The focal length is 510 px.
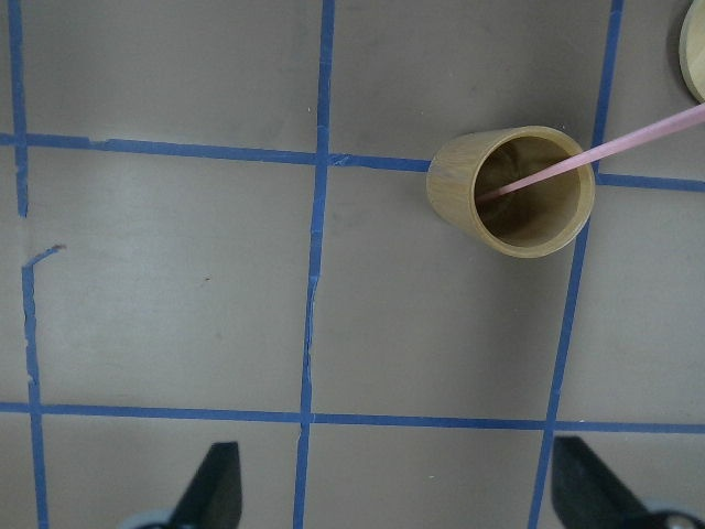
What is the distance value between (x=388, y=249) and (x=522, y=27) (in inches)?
8.41

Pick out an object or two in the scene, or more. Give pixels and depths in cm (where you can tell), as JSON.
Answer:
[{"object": "holder", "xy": [512, 189]}, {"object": "chopstick", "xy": [616, 143], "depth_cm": 28.7}]

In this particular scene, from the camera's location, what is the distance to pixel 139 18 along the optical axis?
400 millimetres

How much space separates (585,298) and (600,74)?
0.196 meters

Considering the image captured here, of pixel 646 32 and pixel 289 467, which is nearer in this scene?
pixel 646 32

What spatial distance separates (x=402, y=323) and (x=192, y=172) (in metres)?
0.225

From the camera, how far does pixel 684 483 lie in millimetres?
524

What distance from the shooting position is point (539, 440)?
503mm

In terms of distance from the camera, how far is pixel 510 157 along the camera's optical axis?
420mm

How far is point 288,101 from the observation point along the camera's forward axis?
16.54 inches

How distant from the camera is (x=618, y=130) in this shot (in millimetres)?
442

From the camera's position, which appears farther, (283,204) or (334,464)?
(334,464)

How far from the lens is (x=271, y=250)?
1.464ft

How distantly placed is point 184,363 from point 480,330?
10.71 inches

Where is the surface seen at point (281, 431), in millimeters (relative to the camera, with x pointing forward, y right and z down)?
(483, -69, 157)

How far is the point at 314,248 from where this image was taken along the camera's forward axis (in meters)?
0.448

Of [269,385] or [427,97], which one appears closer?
[427,97]

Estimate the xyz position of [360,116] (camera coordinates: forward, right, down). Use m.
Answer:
(0.426, 0.005, -0.123)
